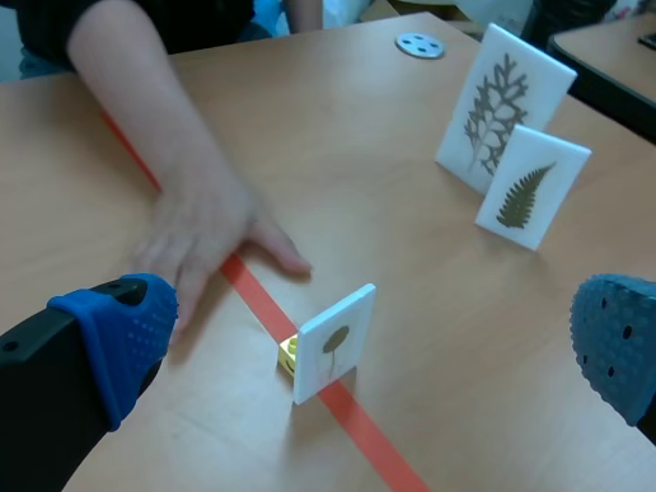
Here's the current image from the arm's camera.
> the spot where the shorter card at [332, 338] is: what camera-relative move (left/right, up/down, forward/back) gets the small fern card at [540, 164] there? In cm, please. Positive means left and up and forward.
17.9, -13.4, -12.3
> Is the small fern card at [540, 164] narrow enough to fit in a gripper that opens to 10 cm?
yep
